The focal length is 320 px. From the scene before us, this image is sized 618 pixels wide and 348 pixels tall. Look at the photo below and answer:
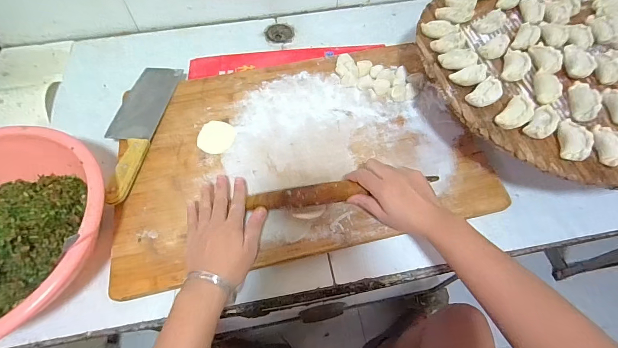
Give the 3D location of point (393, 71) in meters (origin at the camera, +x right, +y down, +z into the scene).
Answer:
(0.151, -0.184, 0.575)

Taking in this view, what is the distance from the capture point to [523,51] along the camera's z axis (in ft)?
1.548

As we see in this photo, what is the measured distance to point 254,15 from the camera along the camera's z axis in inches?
28.70

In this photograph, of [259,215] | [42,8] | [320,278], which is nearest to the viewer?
[259,215]

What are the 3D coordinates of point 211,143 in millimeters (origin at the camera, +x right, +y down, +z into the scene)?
(-157, -49, 517)

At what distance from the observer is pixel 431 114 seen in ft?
1.800

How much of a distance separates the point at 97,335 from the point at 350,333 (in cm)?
79.3

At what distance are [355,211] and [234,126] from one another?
24.5 cm

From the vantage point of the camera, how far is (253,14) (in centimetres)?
72.7

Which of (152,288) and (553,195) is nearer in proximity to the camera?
(152,288)

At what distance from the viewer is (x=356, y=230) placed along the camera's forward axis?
445 mm

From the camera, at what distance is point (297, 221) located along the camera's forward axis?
17.82 inches

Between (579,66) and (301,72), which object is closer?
(579,66)

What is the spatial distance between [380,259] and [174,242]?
0.286 meters

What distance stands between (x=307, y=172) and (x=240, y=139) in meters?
0.126

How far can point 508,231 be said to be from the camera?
1.528 ft

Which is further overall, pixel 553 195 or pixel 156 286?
pixel 553 195

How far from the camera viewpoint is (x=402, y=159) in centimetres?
50.4

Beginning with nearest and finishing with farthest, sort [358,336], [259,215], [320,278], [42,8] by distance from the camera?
[259,215]
[320,278]
[42,8]
[358,336]

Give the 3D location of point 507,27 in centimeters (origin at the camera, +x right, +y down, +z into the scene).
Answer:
(32.2, -23.7, 51.8)

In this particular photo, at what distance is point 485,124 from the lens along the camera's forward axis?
16.23 inches

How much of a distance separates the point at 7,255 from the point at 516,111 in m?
0.673

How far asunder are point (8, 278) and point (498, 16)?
0.790 m
